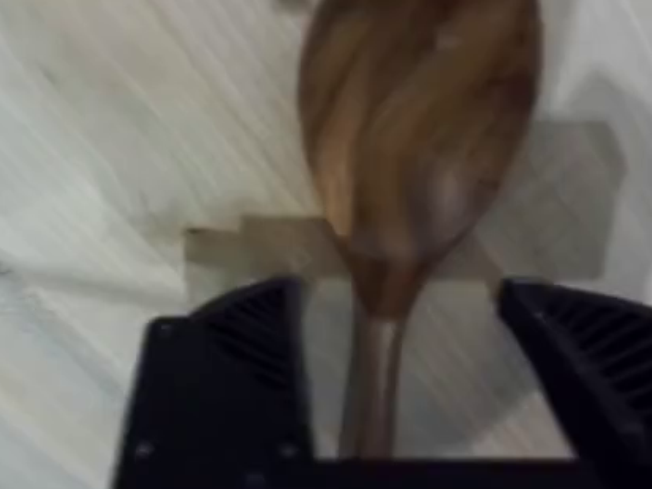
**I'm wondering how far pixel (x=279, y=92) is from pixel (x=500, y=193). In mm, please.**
It comes to 81 mm.

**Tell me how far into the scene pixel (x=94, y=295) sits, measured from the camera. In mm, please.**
201 mm, roughly.

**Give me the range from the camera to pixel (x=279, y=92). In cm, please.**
The depth is 18.1 cm.

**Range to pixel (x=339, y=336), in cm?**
Close to 21.4 cm.

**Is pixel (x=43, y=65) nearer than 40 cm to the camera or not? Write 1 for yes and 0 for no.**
1

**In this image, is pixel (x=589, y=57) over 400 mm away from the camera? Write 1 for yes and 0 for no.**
0

